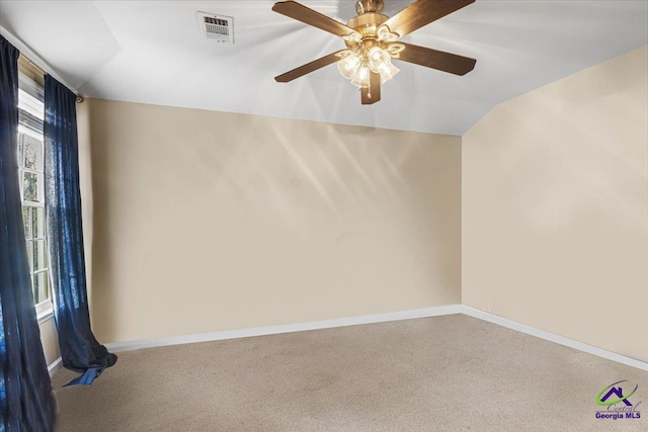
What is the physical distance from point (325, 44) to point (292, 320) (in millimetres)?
2570

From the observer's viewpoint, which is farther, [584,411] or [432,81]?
[432,81]

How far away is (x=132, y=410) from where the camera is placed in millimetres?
2074

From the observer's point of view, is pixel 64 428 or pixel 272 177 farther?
pixel 272 177

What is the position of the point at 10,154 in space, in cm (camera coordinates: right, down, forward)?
(-171, -34, 183)

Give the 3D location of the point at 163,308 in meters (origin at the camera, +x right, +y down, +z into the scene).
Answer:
(-1.47, 0.85, 3.09)

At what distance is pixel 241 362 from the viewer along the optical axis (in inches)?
108

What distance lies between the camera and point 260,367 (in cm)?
265

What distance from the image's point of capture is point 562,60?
8.81 ft

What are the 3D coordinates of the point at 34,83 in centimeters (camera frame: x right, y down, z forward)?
(-205, -94, 238)

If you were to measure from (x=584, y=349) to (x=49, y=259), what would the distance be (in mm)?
4273

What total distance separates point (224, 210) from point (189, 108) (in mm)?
1008

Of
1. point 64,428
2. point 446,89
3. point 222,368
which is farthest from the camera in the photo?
point 446,89

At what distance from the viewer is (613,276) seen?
106 inches

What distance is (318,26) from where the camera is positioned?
1646mm

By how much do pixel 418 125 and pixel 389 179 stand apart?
2.27 feet

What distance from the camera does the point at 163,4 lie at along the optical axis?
1911 millimetres

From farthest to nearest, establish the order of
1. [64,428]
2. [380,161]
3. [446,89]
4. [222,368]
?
[380,161] > [446,89] > [222,368] > [64,428]

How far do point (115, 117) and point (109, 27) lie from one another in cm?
108

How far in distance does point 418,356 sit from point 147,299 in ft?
8.02

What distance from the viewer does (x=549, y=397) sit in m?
2.16

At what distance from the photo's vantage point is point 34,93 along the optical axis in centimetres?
238

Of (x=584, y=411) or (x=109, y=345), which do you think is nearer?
(x=584, y=411)
